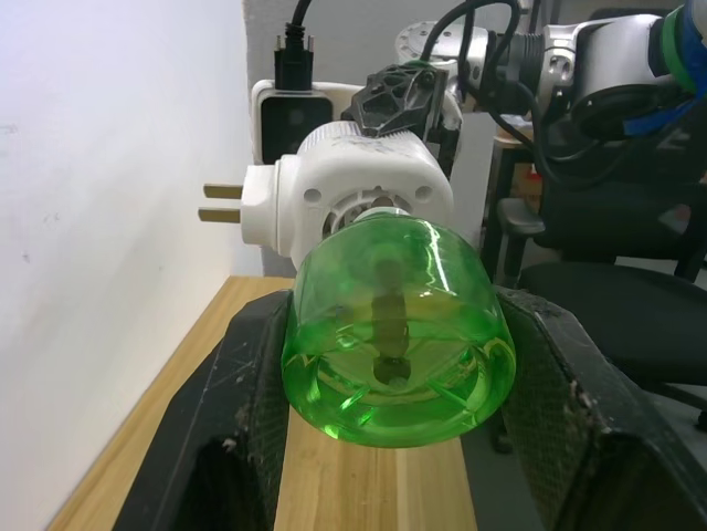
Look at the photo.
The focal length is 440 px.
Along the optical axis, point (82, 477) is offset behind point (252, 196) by 181 mm.
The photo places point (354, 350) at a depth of 76 mm.
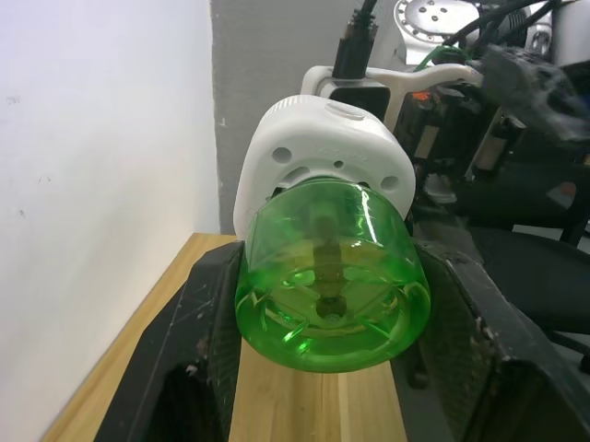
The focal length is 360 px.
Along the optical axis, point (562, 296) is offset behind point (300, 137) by 744 mm.
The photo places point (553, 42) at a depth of 203 mm.
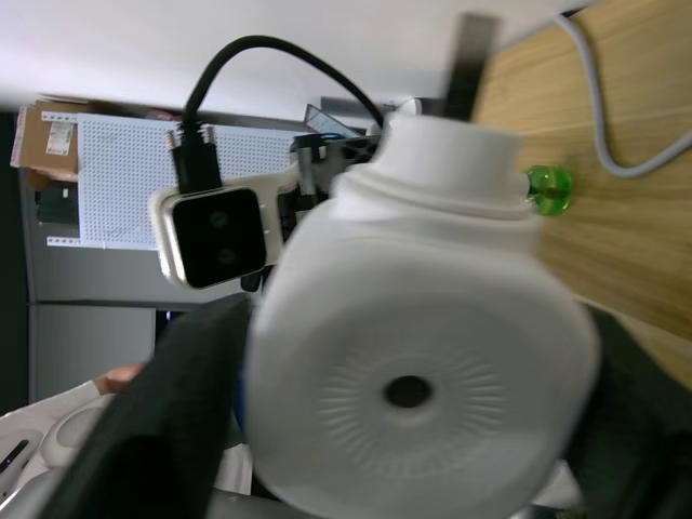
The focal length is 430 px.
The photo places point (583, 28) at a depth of 373 mm.
